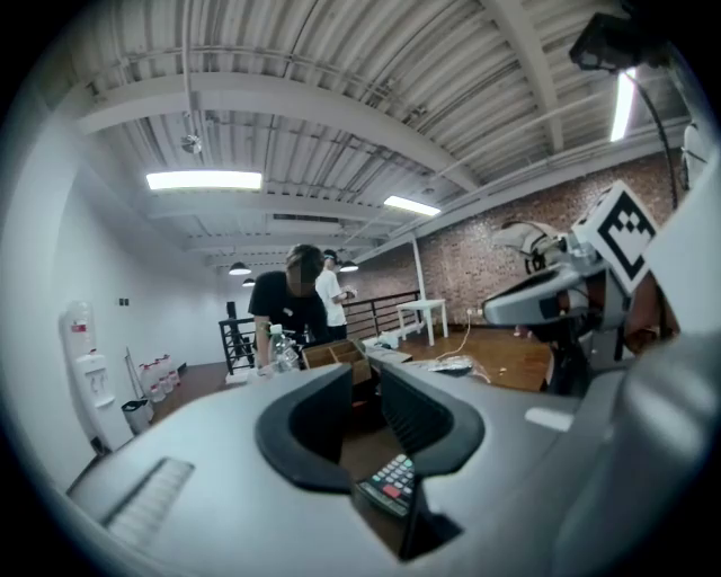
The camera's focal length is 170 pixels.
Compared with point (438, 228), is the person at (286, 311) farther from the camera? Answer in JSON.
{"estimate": false}

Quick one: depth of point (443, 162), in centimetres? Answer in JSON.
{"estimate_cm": 184.8}

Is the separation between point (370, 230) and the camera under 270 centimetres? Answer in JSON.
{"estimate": false}

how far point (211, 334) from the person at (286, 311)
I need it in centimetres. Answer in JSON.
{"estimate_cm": 461.7}

